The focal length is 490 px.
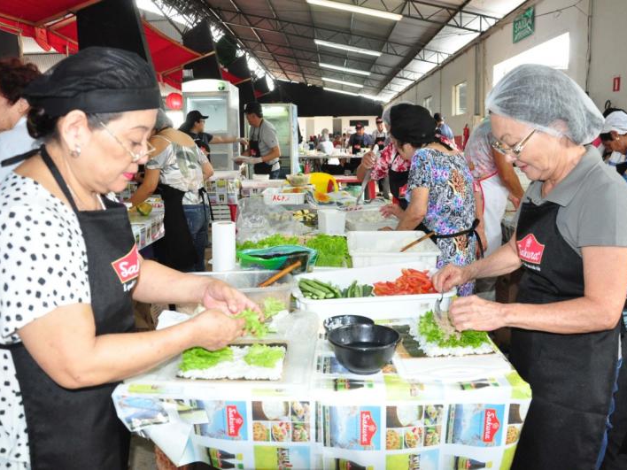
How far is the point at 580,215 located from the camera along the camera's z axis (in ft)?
5.28

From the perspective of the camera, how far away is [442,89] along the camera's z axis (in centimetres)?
1827

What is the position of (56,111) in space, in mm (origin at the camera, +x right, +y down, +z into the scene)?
(-648, -310, 1254)

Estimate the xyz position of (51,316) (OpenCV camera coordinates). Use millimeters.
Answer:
(-603, 188, 1147)

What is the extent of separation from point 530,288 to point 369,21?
1313 cm

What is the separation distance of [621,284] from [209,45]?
10607mm

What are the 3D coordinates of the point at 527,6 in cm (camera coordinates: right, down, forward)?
(460, -491, 1052)

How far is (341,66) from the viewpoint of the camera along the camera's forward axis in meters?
22.1

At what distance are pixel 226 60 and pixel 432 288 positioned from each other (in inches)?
539

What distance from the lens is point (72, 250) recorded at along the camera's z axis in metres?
1.23

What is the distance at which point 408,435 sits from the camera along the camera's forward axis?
1.44 metres

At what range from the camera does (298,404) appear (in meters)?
1.44

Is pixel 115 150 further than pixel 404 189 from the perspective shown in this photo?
No

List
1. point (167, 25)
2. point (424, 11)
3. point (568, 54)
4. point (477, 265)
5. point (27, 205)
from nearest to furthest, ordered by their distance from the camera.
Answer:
point (27, 205), point (477, 265), point (568, 54), point (424, 11), point (167, 25)

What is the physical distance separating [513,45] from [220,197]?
8.58 m

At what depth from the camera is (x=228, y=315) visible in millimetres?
1615

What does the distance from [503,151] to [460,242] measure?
1.52m

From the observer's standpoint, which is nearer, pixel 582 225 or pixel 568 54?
pixel 582 225

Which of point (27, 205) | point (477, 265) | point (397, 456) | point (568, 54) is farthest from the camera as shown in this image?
point (568, 54)

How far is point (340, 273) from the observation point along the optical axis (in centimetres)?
225

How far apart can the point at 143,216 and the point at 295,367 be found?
3.58 metres

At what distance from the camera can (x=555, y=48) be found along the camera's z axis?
1001 cm

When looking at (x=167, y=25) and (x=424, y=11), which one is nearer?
(x=424, y=11)
